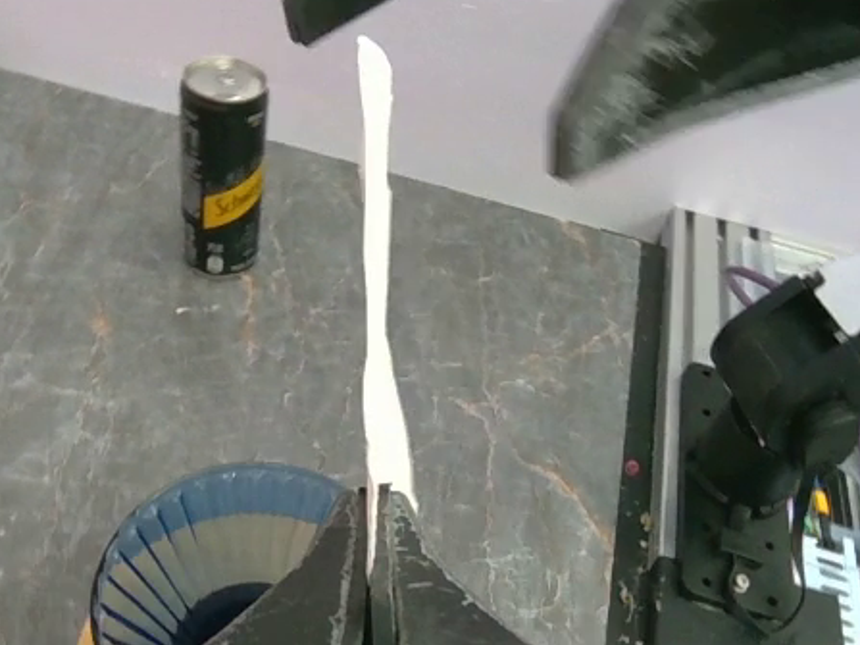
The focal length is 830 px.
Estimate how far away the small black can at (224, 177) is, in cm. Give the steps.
Actual span ≈ 14.8 cm
Endpoints: (224, 56), (224, 274)
Apparent span = 274 - 56 = 218 px
Depth = focal length · actual span / apparent span = 830 · 14.8 / 218 = 56.3 cm
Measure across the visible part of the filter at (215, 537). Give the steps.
Actual span ≈ 8.1 cm
Endpoints: (98, 640), (295, 469)
Apparent span = √((295 - 98)² + (640 - 469)²) = 261 px
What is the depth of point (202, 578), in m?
0.29
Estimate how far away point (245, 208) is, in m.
0.57
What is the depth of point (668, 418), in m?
0.58
